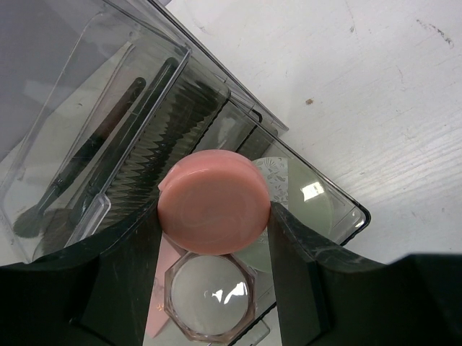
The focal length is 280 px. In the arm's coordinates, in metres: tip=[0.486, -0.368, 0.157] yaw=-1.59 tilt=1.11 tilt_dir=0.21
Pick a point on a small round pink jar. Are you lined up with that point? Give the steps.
Small round pink jar: at (212, 202)
Going straight down, the gripper lands at: (215, 207)
Offset right in the image ≈ 0.007 m
Offset up in the image ≈ 0.001 m
Image right, in the arm's axes = (cos(yaw), sin(yaw)) = (cos(-1.59), sin(-1.59)) = (-0.019, -1.000)
Image up, in the arm's axes = (-sin(yaw), cos(yaw)) = (1.000, -0.019)
Move = offset right · image right + offset up · image up = 0.007 · (-0.019, -1.000) + 0.001 · (1.000, -0.019) = (0.001, -0.007) m
New position = tip + move = (0.486, -0.368) + (0.001, -0.007) = (0.487, -0.375) m
Length of the move = √(0.001² + (-0.007)²) = 0.007 m
Lined up (within 0.02 m)? 0.007 < 0.02, so yes
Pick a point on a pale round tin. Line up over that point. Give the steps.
Pale round tin: at (299, 202)
Going straight down, the gripper lands at: (215, 207)
Offset right in the image ≈ 0.036 m
Offset up in the image ≈ 0.005 m
Image right, in the arm's axes = (cos(yaw), sin(yaw)) = (cos(-1.59), sin(-1.59)) = (-0.019, -1.000)
Image up, in the arm's axes = (-sin(yaw), cos(yaw)) = (1.000, -0.019)
Move = offset right · image right + offset up · image up = 0.036 · (-0.019, -1.000) + 0.005 · (1.000, -0.019) = (0.004, -0.036) m
New position = tip + move = (0.486, -0.368) + (0.004, -0.036) = (0.490, -0.404) m
Length of the move = √(0.004² + (-0.036)²) = 0.036 m
Lined up before the move (within 0.02 m)? 0.036 ≥ 0.02, so no
